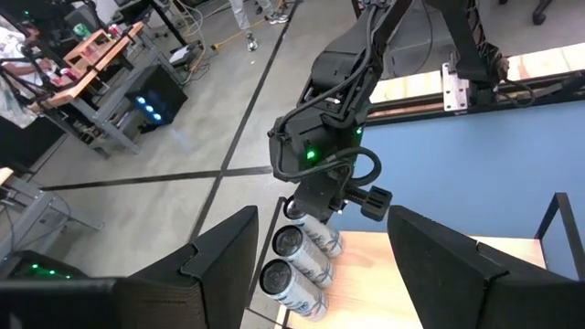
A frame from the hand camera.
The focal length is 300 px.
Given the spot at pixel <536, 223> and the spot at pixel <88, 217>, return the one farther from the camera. The spot at pixel <88, 217>
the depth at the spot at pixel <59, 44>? 3.09 m
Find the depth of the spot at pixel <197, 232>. 2.11 m
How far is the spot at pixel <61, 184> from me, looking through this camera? 3.69 m
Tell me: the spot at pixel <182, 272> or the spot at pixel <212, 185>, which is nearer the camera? The spot at pixel <182, 272>
